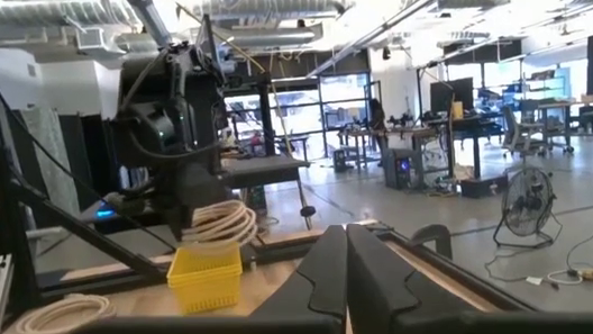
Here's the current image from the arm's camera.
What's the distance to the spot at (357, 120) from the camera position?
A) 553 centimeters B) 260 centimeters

A

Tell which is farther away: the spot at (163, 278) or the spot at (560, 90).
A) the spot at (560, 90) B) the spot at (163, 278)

A

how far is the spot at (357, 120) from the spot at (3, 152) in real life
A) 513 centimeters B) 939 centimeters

A

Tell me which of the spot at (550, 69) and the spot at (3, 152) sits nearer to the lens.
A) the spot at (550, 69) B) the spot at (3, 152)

B

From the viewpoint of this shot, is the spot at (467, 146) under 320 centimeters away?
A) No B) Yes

A

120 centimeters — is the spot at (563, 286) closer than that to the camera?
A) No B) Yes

A

